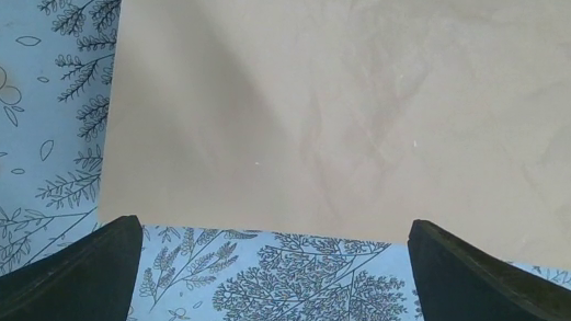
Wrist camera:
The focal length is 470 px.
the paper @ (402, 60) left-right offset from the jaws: right 2.4 inches
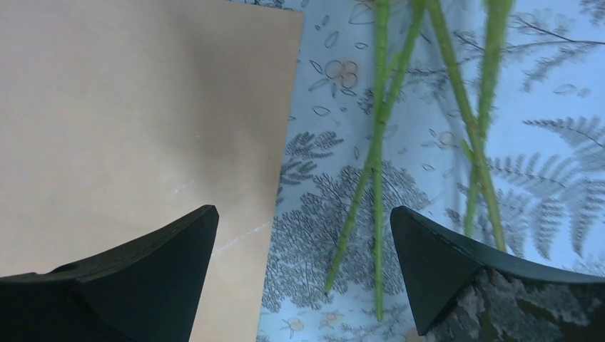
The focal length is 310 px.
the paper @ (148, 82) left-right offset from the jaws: left 3.4 inches
